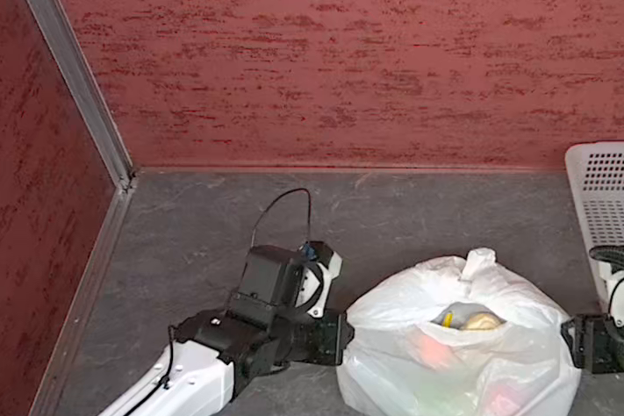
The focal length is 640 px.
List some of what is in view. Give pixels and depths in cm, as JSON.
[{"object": "white plastic bag", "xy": [468, 351], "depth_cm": 93.0}, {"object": "pale peach fruit", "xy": [466, 316], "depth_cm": 99.9}]
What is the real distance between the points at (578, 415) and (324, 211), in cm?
56.8
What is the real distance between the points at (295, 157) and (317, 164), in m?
0.065
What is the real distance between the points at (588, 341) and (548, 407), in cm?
15.6
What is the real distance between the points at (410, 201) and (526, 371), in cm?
44.4
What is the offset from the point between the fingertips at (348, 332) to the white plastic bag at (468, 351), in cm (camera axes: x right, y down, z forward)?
16.9, 4.0, 7.5
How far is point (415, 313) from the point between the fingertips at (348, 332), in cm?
9.4
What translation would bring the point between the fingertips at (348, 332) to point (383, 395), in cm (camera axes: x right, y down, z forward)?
4.6, 8.1, -1.4
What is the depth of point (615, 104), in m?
1.156
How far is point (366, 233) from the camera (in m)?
1.151
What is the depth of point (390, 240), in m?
1.137
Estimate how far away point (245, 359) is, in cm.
60.1
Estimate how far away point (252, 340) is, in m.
0.602
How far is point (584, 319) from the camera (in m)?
0.750
